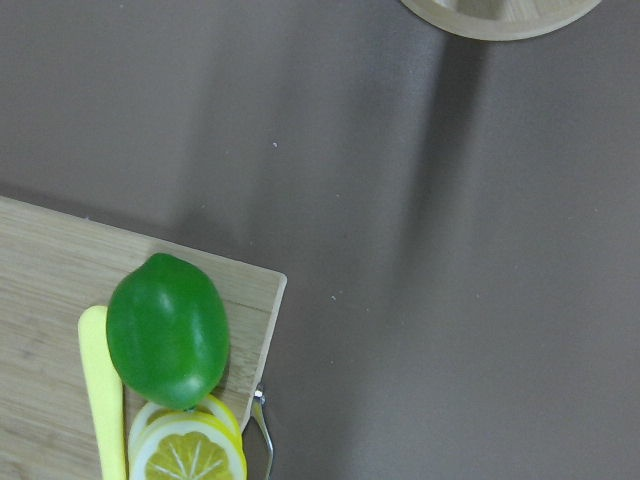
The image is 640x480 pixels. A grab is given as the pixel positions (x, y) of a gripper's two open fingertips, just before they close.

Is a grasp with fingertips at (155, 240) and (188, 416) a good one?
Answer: Yes

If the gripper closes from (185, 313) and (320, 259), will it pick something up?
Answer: No

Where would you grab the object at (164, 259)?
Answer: [[97, 332], [266, 330]]

